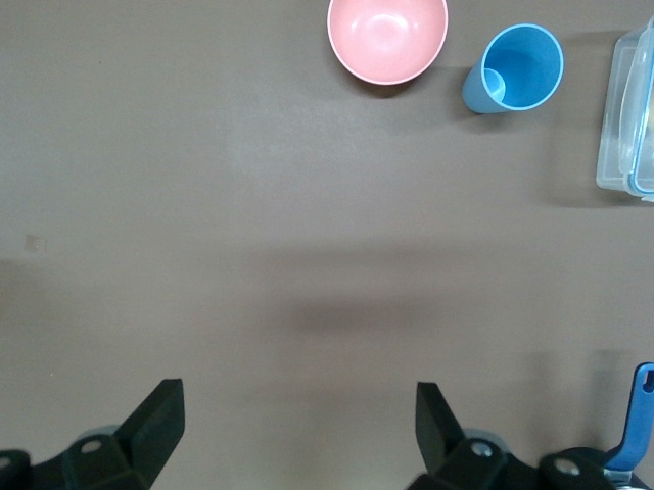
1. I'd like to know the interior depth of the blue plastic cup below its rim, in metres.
0.104
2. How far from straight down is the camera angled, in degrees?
9
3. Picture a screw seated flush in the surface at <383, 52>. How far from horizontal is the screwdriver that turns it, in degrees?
83
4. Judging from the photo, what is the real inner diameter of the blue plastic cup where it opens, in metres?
0.075
